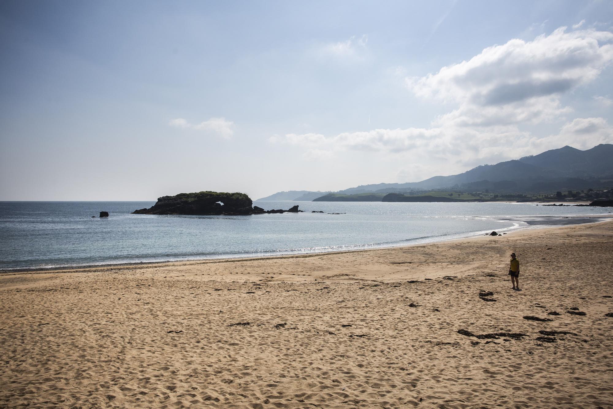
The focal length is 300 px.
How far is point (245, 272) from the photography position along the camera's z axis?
82.5 ft

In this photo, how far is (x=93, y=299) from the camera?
53.6 ft

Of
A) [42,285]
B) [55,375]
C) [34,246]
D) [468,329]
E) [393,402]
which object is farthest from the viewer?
[34,246]

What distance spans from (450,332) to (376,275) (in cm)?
1227

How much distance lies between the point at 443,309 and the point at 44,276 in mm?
29221

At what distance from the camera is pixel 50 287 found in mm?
19609

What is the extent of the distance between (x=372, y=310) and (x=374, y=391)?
6.70m

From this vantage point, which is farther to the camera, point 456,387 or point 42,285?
point 42,285

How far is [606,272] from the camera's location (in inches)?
762

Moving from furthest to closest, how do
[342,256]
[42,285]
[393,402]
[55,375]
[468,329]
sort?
[342,256]
[42,285]
[468,329]
[55,375]
[393,402]

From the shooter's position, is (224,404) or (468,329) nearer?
(224,404)

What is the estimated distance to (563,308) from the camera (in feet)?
43.2

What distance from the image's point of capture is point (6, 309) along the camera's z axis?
1439cm

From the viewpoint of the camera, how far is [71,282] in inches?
843

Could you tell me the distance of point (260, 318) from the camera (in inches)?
515

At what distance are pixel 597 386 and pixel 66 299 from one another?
21986mm

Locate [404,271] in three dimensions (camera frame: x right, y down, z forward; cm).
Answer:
(800, 544, 2459)

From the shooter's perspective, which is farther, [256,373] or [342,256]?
[342,256]

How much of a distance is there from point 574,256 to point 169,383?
3194 centimetres

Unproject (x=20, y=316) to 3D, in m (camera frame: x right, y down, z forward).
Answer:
(-12.72, 4.96, 13.38)

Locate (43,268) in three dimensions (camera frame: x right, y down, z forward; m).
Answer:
(-25.27, 6.13, 28.94)

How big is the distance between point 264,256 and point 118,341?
2380 cm

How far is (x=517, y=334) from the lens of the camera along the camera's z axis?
420 inches
